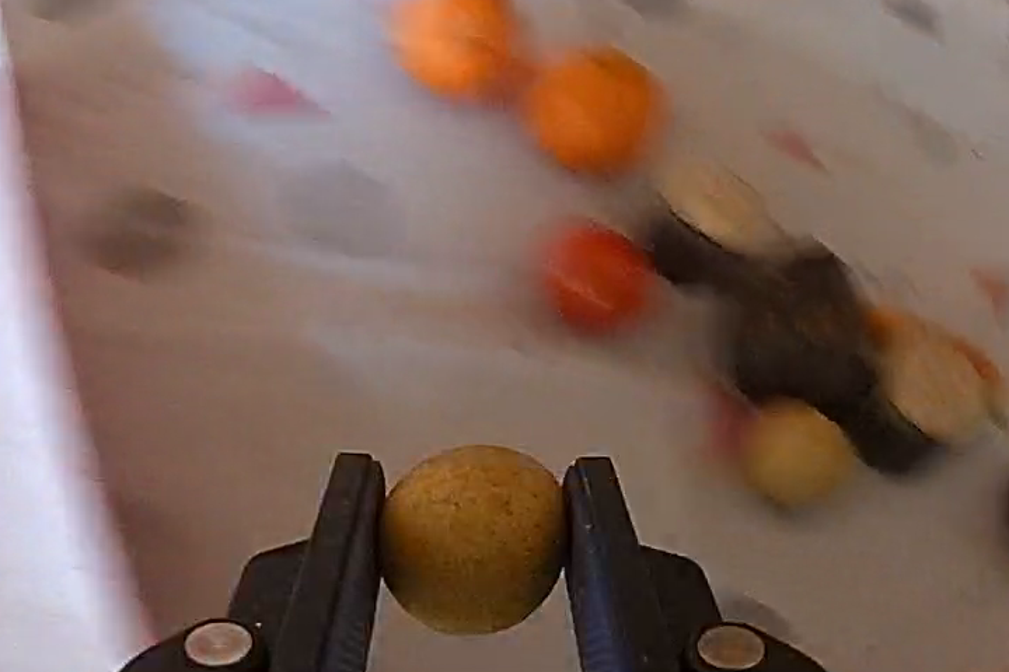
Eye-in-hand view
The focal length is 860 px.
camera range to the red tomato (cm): 22
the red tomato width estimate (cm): 3
